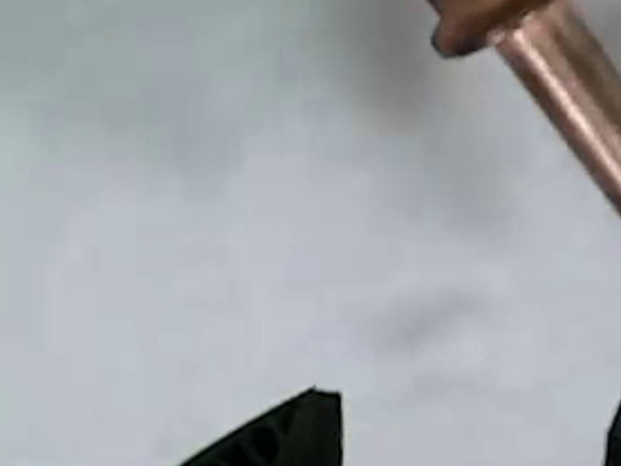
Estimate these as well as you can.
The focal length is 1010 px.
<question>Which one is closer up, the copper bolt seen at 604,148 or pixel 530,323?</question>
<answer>The copper bolt seen at 604,148.</answer>
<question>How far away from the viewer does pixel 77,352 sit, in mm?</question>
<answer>176 millimetres.</answer>
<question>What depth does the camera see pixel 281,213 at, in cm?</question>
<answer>15.3 centimetres.</answer>
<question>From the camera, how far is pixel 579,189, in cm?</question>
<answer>14.0 centimetres.</answer>
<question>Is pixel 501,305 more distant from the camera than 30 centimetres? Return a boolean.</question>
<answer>False</answer>
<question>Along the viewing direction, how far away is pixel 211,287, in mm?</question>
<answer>163 millimetres.</answer>
